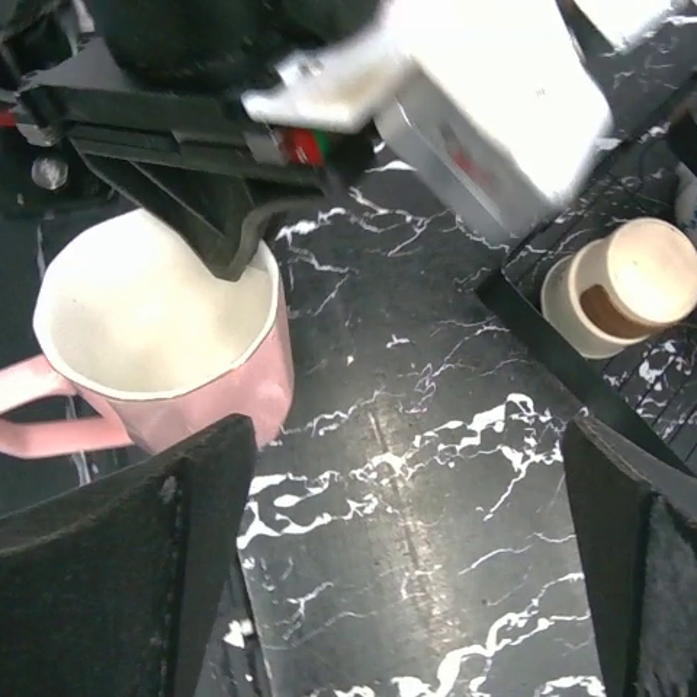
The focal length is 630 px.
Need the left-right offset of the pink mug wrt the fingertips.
left: 10.9 cm

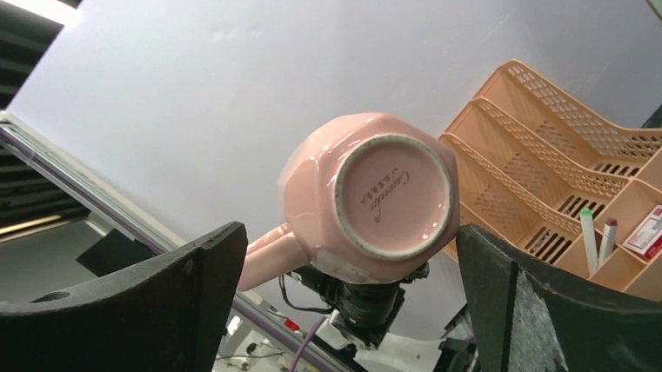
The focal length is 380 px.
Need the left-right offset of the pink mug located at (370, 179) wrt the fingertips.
right: 0.8 cm

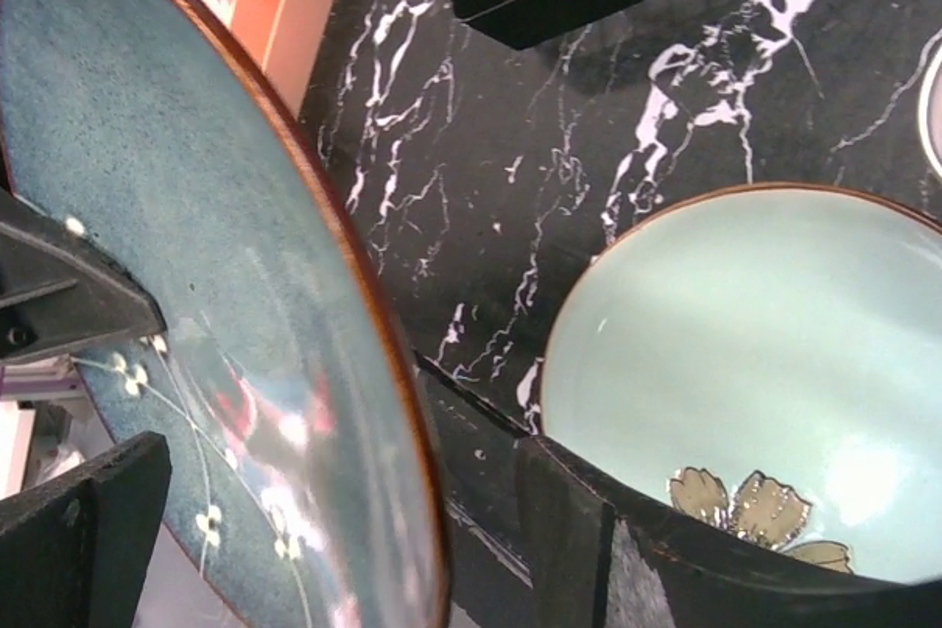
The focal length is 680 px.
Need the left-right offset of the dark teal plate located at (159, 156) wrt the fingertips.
left: 4.6 cm

